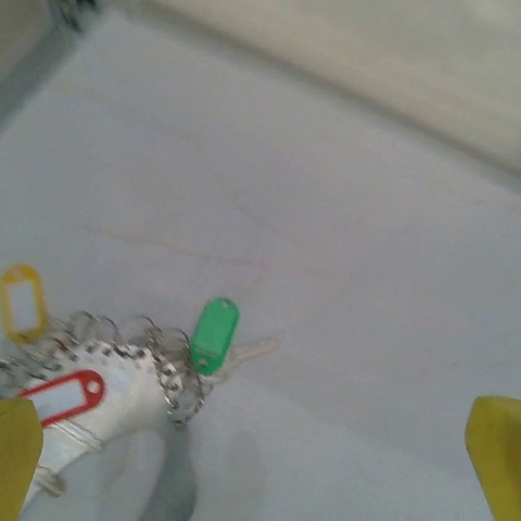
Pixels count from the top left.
- Reading across the image the way English is read, which one comes later, the red-tagged key @ (65,396) or the green-tagged key @ (215,330)?
- the green-tagged key
- Which side of the red-tagged key @ (65,396) is the green-tagged key @ (215,330) on, right or left?
- right
